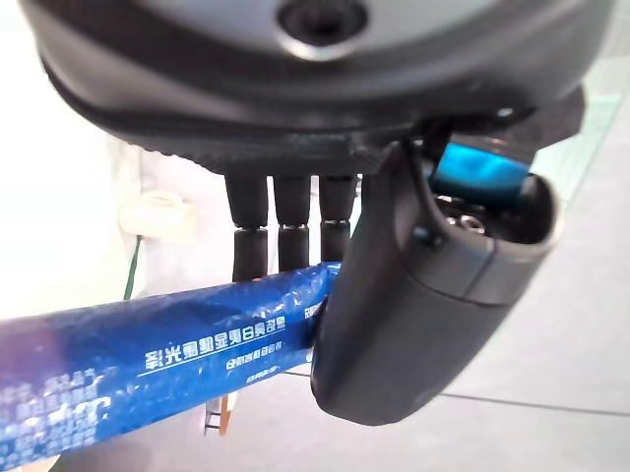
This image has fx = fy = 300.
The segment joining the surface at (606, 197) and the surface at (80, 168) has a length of 101.5 cm.
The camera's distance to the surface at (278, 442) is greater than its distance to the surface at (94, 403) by 85.1 cm.
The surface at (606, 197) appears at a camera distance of 61.9 cm.
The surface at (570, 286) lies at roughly 69.4 cm from the camera.
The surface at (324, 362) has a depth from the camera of 8.3 cm.
